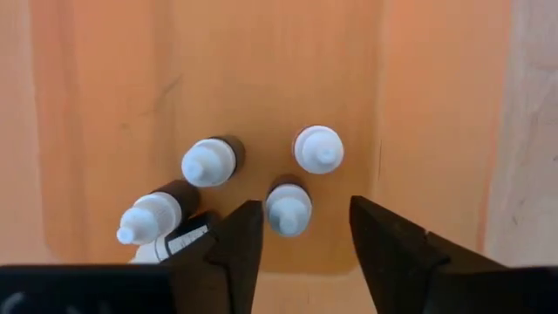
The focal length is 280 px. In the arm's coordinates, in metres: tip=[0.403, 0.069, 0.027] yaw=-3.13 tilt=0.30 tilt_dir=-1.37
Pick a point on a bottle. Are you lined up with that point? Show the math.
Bottle: pixel (158, 212)
Where the gripper would land: (307, 206)
Error right in the image ~ -0.055 m
Error up in the image ~ -0.001 m
Image right, in the arm's axes = (cos(yaw), sin(yaw)) = (cos(-3.13), sin(-3.13)) = (-1.000, -0.012)
Image up, in the arm's axes = (-sin(yaw), cos(yaw)) = (0.012, -1.000)
Move = error right * image right + error up * image up = -0.055 * (-1.000, -0.012) + (-0.001) * (0.012, -1.000) = (0.055, 0.002) m
Target = tip + move = (0.403, 0.069) + (0.055, 0.002) = (0.458, 0.071) m
Distance to move = sqrt(0.055**2 + 0.002**2) = 0.055 m
Lined up (within 0.02 m)? 0.055 >= 0.02, so no
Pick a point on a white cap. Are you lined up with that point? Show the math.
White cap: pixel (318, 144)
Where the gripper would land: (307, 206)
Error right in the image ~ 0.003 m
Error up in the image ~ 0.024 m
Image right, in the arm's axes = (cos(yaw), sin(yaw)) = (cos(-3.13), sin(-3.13)) = (-1.000, -0.012)
Image up, in the arm's axes = (-sin(yaw), cos(yaw)) = (0.012, -1.000)
Move = error right * image right + error up * image up = 0.003 * (-1.000, -0.012) + 0.024 * (0.012, -1.000) = (-0.003, -0.024) m
Target = tip + move = (0.403, 0.069) + (-0.003, -0.024) = (0.400, 0.045) m
Distance to move = sqrt((-0.003)**2 + (-0.024)**2) = 0.024 m
Lined up (within 0.02 m)? 0.024 >= 0.02, so no
